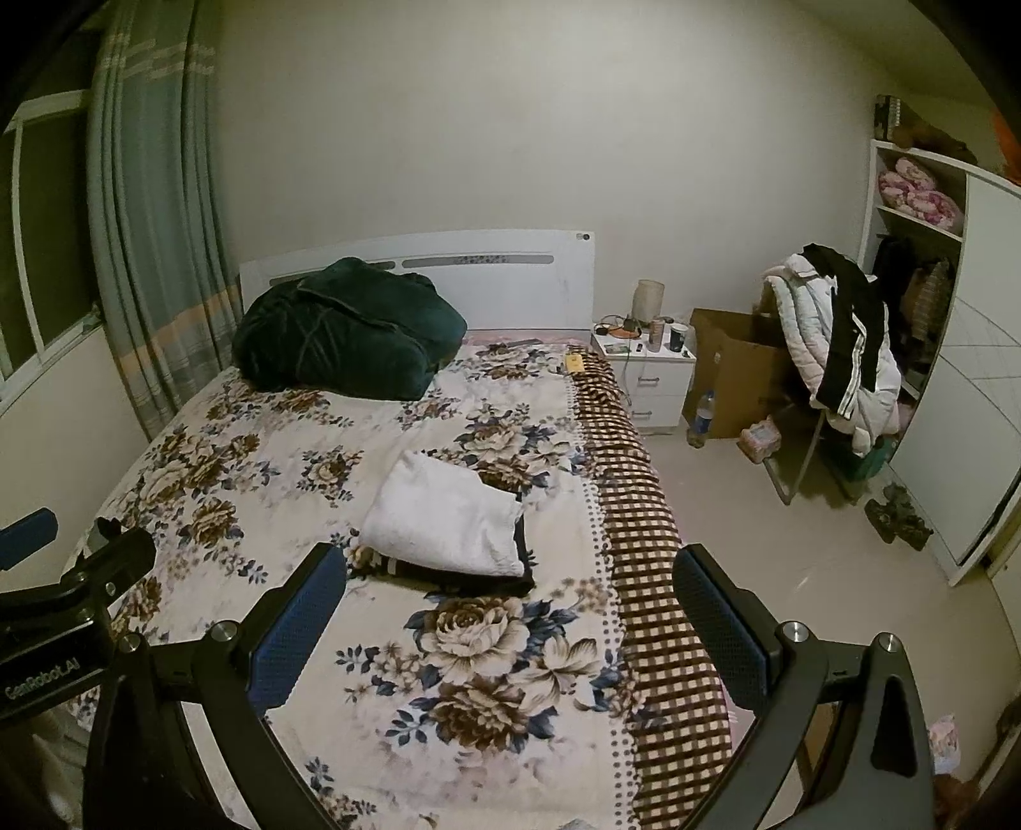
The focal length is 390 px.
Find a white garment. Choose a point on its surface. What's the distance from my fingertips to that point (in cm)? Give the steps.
Where the fingertips would meet: at (512, 543), depth ≈ 12.9 cm
White garment: at (434, 517), depth ≈ 70.3 cm
Ahead = object depth − fingertip depth = 70.3 − 12.9 = 57.4 cm
Right of the fingertips ≈ -13.9 cm
Down from the fingertips ≈ 11.5 cm
Total distance = √(ahead² + right² + down²) = √(57.4² + (-13.9)² + 11.5²) = 60.2 cm
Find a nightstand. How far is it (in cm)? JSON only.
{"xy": [654, 378], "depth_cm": 170.8}
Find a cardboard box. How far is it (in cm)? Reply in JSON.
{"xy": [753, 370], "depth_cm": 160.1}
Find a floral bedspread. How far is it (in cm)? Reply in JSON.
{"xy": [431, 707], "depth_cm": 51.6}
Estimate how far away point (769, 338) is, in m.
1.766
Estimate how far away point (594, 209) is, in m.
1.571
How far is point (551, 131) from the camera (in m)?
1.353
